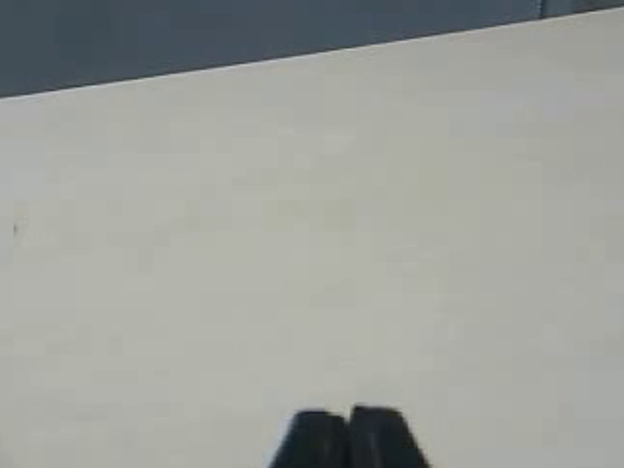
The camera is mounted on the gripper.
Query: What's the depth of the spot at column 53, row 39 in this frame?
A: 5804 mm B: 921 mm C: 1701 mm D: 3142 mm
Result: B
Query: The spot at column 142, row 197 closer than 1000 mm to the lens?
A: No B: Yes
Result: B
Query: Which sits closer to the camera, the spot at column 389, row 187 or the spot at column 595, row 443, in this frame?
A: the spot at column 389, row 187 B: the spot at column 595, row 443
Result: B
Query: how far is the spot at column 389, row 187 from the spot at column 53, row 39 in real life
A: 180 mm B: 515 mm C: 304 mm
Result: B
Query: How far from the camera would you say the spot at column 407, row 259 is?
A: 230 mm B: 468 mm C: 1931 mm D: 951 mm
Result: B
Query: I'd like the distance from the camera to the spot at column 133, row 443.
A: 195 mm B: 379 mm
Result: B
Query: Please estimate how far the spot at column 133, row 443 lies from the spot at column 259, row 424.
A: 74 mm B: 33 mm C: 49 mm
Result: C
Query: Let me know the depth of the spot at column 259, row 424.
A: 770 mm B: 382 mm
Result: B
